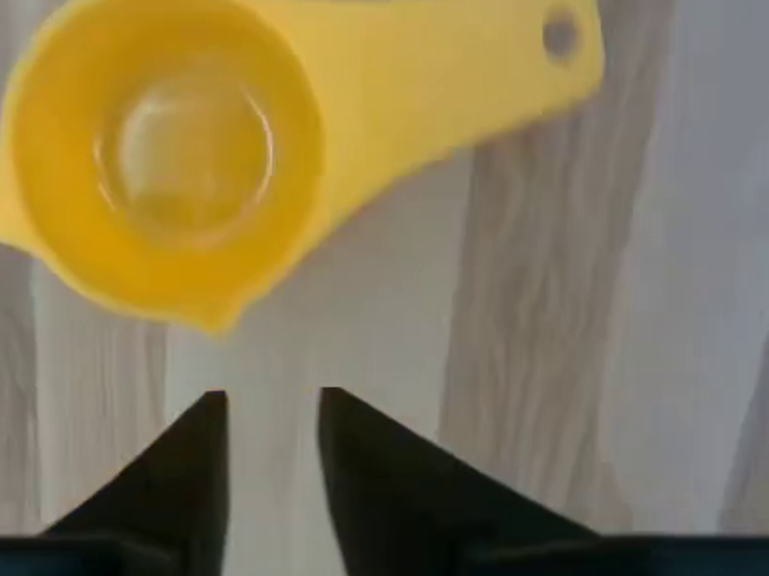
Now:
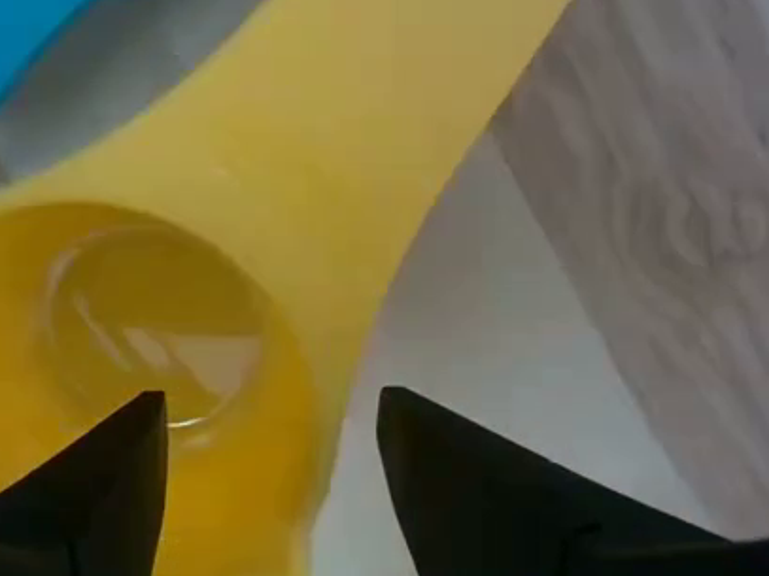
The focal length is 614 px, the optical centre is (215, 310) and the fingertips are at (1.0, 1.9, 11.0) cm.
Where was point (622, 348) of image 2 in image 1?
[455, 352]
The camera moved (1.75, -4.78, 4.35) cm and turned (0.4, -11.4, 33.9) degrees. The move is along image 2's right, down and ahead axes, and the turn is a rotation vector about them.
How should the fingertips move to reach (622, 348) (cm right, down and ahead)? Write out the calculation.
Match in image 1: (455, 352)
Lens distortion: small
With the camera's turn undone = (455, 352) rotated by (-0.4, 11.4, -33.9) degrees = (584, 167)
Disparity in y = 167 - 348 = -181 px
Pixels from centre = 167 - 310 = -143 px
Depth = (focal length * move down - pixels from centre * move ahead) / disparity = (614 * (-4.78) - (-143) * 4.35) / (-181) = (-2934.92 - (-622.05)) / (-181) = -2312.87 / (-181) = 12.8 cm
Right of the camera = (x - centre x) * depth / focal length = (622 - 215) * 12.8 / 614 = 8.5 cm
Down from the camera = (y - centre y) * depth / focal length = (348 - 310) * 12.8 / 614 = 0.8 cm
Offset = (right, down, depth) - fingertips = (8.5, 0.8, 12.8) - (1.0, 1.9, 11.0) = (7.5, -1.1, 1.8) cm
Between the fingers? no
